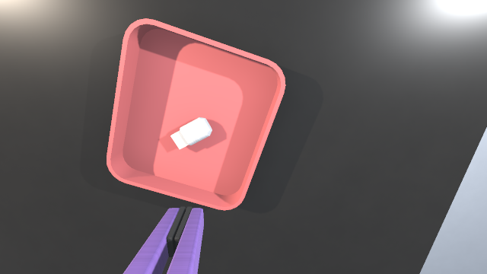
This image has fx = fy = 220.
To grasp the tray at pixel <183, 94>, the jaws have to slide left.
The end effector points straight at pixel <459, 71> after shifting 12 inches to the right and 3 inches up.
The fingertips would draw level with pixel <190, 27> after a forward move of 8 inches.
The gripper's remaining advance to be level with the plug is 8 inches.
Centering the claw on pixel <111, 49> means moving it 6 inches to the left and 4 inches up.
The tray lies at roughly 12 inches from the camera.
